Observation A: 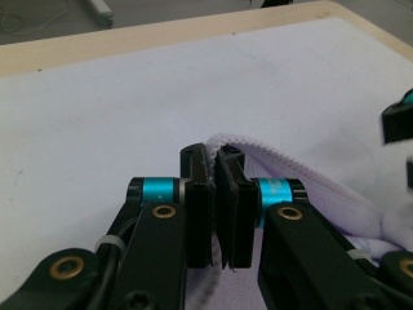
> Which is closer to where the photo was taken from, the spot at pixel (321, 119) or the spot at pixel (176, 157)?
The spot at pixel (176, 157).
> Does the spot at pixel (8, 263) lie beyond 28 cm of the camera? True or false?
False.
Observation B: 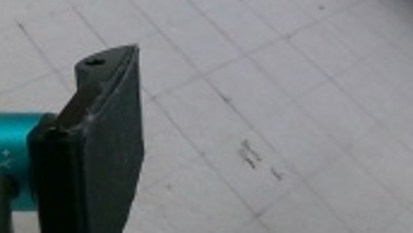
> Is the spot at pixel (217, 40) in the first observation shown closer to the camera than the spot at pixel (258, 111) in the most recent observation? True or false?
False.
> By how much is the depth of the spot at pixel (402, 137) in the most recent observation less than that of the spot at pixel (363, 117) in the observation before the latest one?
9.6 cm.
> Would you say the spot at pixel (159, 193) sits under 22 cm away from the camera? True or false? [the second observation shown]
True.
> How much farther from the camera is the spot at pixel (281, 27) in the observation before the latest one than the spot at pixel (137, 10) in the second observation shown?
16.4 cm.
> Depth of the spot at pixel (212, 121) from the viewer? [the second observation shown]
16.0 cm.
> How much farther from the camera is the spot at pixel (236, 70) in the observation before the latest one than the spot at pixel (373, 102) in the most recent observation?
9.1 cm.
